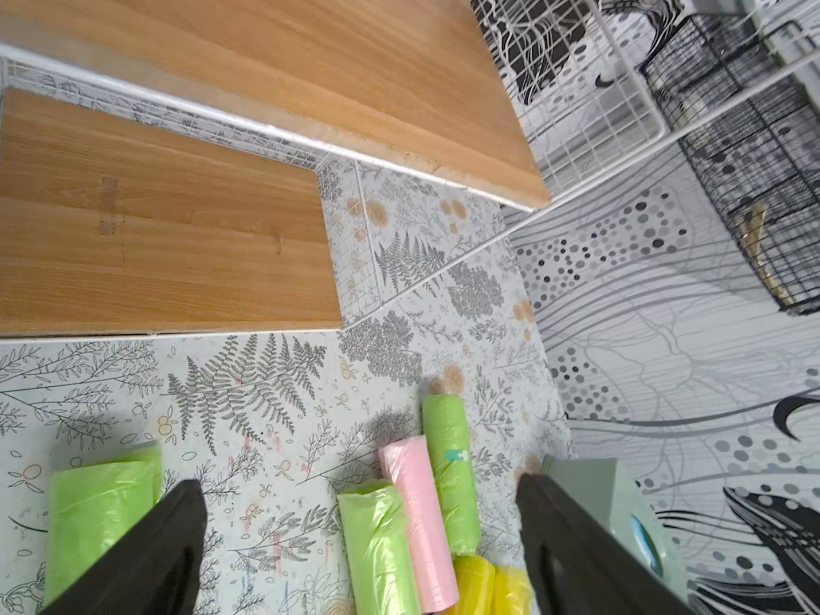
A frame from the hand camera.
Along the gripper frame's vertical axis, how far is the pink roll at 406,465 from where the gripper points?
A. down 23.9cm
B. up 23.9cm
A
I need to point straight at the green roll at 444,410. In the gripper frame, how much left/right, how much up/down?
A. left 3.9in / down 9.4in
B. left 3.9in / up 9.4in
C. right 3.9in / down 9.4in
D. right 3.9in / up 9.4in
C
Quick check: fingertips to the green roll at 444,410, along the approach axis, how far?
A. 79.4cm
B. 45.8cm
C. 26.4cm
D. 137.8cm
C
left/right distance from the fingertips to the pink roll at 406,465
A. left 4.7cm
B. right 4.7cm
B
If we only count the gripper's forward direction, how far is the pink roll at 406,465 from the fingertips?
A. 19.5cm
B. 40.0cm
A
